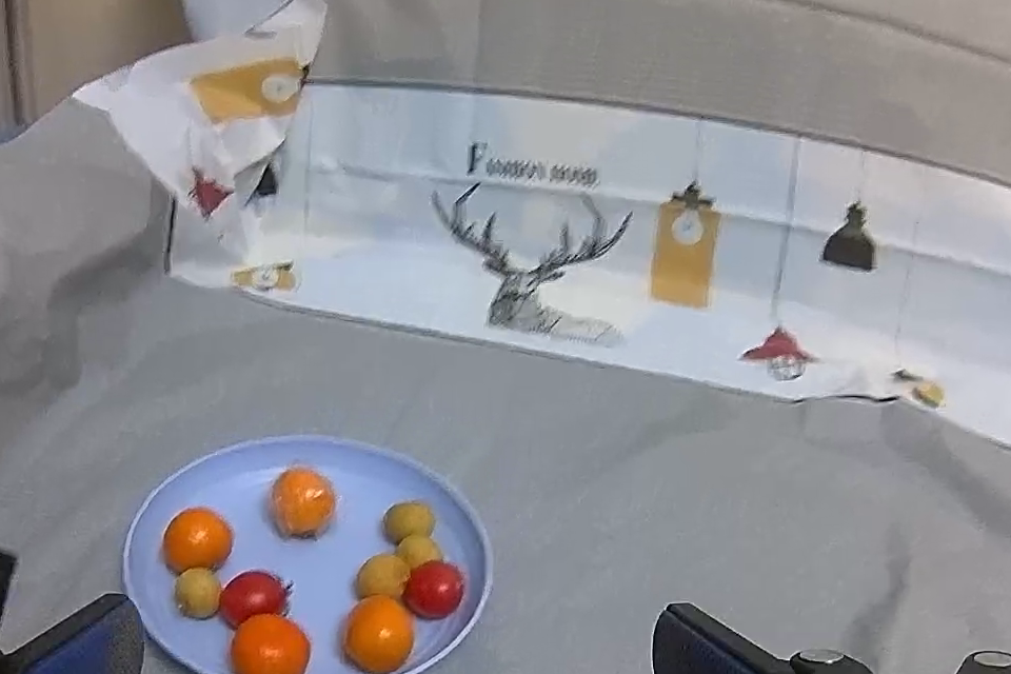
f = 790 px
The way the printed deer cloth @ (784, 224) must go, vertically in the frame, to land at the light blue plate @ (228, 480) is down.
the on-screen vertical direction for getting the printed deer cloth @ (784, 224) to the orange-yellow fruit @ (380, 628) is down
Compared with the orange-yellow fruit @ (380, 628), the printed deer cloth @ (784, 224) is, in distance from the camera, farther.
For the orange-yellow fruit @ (380, 628) to get to the light blue plate @ (228, 480), it must be dragged across the image to the left.
The orange-yellow fruit @ (380, 628) is placed, relative to the printed deer cloth @ (784, 224), to the left in this shot.
